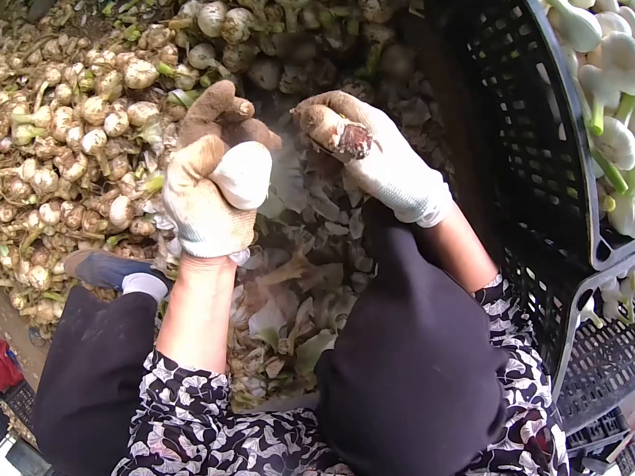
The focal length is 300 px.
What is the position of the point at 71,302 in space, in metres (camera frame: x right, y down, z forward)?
(-0.376, 0.091, 0.335)

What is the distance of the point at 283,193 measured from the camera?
45.3 cm

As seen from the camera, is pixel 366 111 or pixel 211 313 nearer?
pixel 366 111

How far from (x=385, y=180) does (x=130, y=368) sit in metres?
0.35

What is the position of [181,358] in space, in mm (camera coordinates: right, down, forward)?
(-122, 108, 233)

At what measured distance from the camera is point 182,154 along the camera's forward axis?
189 millimetres

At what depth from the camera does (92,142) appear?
359 mm

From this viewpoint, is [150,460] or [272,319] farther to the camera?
[272,319]

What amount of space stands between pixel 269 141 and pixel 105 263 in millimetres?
440

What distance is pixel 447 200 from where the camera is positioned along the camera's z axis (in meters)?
0.23

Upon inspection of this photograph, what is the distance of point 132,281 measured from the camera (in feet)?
1.53

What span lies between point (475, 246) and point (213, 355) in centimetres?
26.6

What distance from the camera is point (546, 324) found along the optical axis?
257 millimetres

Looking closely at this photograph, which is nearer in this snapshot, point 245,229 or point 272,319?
point 245,229

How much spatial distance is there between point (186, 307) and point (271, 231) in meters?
0.30

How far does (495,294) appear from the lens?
251mm

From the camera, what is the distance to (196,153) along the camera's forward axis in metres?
0.19

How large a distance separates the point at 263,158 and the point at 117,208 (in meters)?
0.38

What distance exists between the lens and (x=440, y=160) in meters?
0.46

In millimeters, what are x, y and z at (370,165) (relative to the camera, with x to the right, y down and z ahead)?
(39, -53, 210)

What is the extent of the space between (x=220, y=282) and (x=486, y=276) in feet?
0.81
